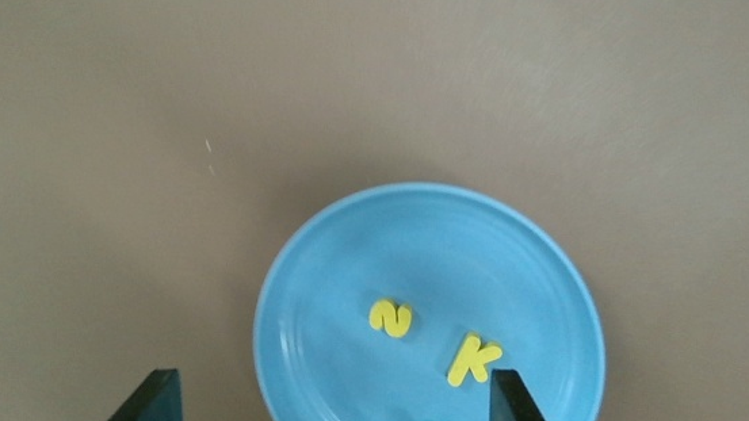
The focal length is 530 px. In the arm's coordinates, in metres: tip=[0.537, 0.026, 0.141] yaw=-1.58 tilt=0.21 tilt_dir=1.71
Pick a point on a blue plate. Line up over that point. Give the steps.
Blue plate: pixel (355, 393)
Spot straight below the gripper: (405, 257)
Offset right in the picture ≈ -0.031 m
Offset up in the picture ≈ -0.085 m
Picture right, in the arm's axes = (cos(yaw), sin(yaw)) = (cos(-1.58), sin(-1.58)) = (-0.009, -1.000)
Picture up, in the arm's axes = (-sin(yaw), cos(yaw)) = (1.000, -0.009)
Move = offset right · picture right + offset up · picture up = -0.031 · (-0.009, -1.000) + (-0.085) · (1.000, -0.009) = (-0.085, 0.032) m
Goal = tip + move = (0.537, 0.026) + (-0.085, 0.032) = (0.452, 0.058) m
Length of the move = √((-0.085)² + 0.032²) = 0.091 m
Lined up before moving (within 0.02 m)? 0.091 ≥ 0.02, so no
